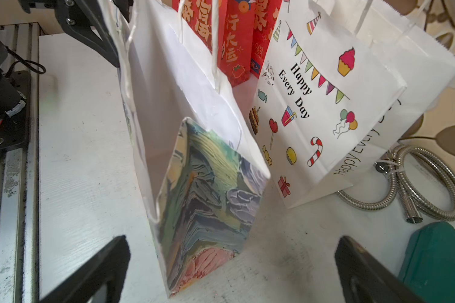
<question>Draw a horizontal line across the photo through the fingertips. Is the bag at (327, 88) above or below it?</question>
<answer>above</answer>
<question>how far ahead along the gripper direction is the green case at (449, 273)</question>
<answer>10.8 centimeters</answer>
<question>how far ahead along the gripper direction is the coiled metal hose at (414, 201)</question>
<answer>22.9 centimeters</answer>
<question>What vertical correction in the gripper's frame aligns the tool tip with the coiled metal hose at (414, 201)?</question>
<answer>18.8 centimeters down</answer>
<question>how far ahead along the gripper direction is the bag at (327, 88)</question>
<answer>15.8 centimeters</answer>
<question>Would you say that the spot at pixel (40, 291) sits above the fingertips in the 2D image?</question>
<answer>nope</answer>
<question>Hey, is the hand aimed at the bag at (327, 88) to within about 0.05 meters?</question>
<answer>nope</answer>
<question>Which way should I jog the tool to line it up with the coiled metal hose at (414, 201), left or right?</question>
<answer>right</answer>
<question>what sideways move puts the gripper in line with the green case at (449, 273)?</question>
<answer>29.2 centimeters right</answer>
